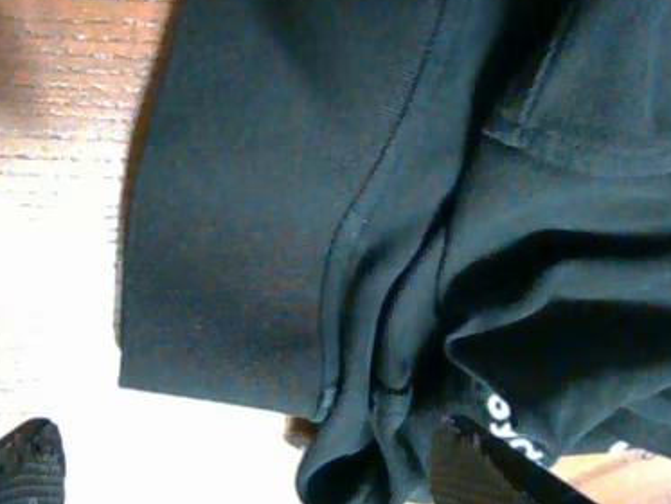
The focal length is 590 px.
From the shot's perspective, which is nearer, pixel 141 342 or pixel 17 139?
pixel 17 139

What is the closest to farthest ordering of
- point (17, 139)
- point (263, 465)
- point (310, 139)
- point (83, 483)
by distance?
point (17, 139) < point (310, 139) < point (83, 483) < point (263, 465)

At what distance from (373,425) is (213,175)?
9.9cm

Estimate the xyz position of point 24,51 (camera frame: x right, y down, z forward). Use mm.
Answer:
(-68, -44, 118)

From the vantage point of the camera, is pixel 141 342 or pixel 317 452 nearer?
pixel 141 342

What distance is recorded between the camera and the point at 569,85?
0.530 feet

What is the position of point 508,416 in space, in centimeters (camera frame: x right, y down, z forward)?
(5.3, 5.1, 19.2)

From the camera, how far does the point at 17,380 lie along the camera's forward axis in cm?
15.1

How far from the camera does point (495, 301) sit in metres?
0.19

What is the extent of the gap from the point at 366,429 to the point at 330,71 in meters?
0.12

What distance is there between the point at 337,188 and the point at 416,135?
0.98 inches

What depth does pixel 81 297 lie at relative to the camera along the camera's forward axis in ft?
0.49

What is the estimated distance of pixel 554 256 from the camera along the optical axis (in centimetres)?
19.3

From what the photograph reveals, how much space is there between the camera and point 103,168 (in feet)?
0.45

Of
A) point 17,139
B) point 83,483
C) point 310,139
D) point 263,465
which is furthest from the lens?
point 263,465

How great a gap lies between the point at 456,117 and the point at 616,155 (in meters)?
0.05

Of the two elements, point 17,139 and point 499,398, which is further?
point 499,398

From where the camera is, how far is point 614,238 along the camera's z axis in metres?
0.20

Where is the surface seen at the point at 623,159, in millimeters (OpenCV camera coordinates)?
(80, -26, 177)

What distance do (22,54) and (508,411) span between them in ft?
0.56

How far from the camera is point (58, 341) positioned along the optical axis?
0.15 metres

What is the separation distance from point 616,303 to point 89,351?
173 millimetres

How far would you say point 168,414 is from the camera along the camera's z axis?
177 mm
